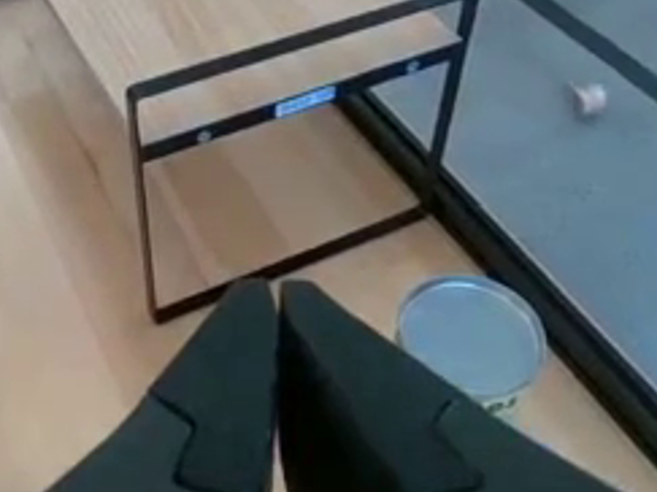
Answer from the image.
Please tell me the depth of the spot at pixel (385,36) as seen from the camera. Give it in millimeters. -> around 496 millimeters
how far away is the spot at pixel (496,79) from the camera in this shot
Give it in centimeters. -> around 211.1 centimeters
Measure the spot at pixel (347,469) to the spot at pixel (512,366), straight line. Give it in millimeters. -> around 363 millimeters
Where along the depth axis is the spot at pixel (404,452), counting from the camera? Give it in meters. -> around 0.066 meters
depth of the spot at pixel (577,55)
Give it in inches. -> around 86.6 inches
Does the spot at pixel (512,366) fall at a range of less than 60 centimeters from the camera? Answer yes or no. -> yes
